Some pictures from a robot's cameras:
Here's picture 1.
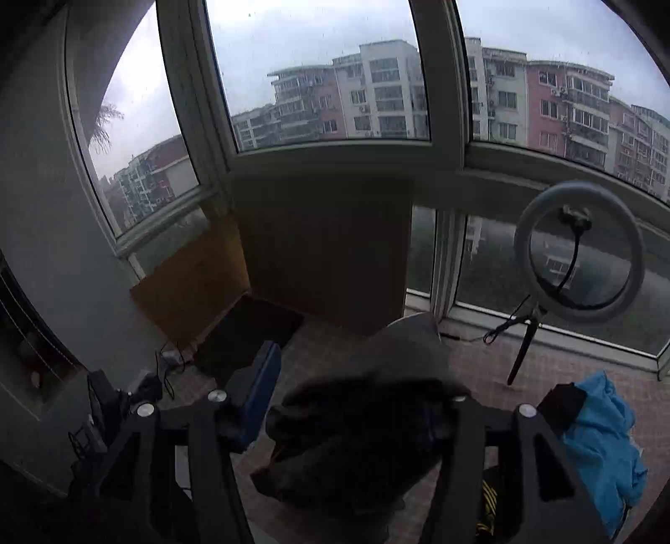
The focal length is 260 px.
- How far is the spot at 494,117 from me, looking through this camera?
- 35.6 cm
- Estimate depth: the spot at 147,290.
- 61.0 cm
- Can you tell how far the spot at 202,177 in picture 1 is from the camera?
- 74.1 cm
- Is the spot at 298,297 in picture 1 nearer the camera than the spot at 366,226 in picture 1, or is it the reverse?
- the spot at 366,226 in picture 1
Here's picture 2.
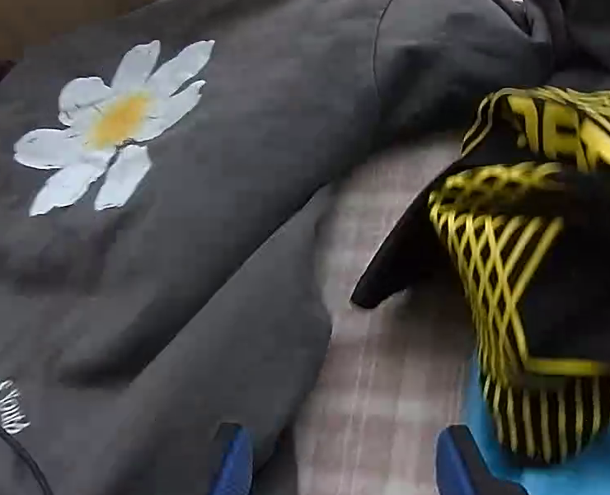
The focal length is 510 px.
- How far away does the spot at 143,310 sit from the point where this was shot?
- 28.2 cm
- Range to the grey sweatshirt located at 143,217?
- 32.1 cm
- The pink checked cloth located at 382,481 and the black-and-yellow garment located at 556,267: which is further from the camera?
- the pink checked cloth
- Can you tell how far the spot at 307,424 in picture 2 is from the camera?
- 22.8 cm
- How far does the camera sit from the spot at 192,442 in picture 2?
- 22.6 cm
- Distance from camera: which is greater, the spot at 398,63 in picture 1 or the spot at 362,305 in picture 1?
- the spot at 362,305 in picture 1
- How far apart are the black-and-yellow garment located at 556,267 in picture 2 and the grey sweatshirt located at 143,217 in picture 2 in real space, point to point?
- 25.2 cm
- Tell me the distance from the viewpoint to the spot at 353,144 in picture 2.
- 30.3 cm
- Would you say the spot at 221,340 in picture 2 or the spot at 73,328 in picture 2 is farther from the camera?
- the spot at 73,328 in picture 2
